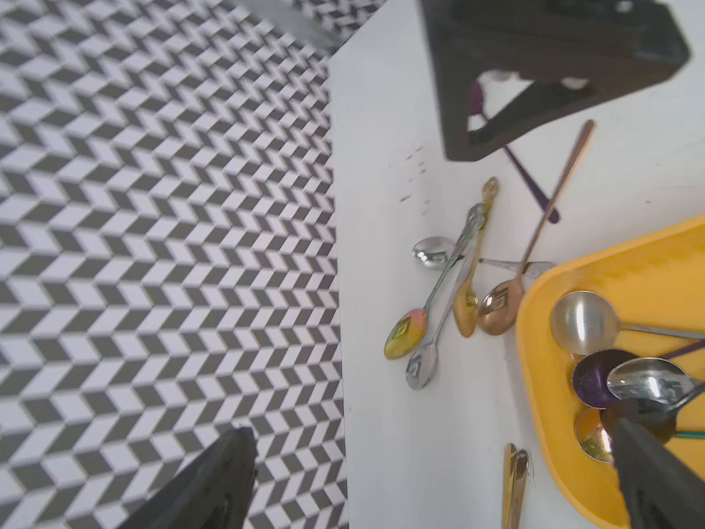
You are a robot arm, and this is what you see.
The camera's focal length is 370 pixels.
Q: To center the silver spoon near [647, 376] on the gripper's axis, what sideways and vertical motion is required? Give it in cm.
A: Aligning the claw with the silver spoon near [647, 376] in the gripper frame takes 16.7 cm to the right and 12.3 cm down.
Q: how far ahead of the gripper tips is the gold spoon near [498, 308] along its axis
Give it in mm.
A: Around 231 mm forward.
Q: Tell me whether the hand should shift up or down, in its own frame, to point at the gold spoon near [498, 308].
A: For pointing at the gold spoon near [498, 308], the required vertical shift in the gripper's frame is down.
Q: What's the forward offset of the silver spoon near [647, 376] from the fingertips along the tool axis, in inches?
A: 5.0 in.
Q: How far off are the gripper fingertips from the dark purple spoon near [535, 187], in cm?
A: roughly 30.7 cm
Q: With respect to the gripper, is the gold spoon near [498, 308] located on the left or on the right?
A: Right, as far as I can tell.
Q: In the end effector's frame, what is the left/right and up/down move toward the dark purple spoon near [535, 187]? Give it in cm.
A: Shift 12.3 cm to the right and 5.2 cm down.
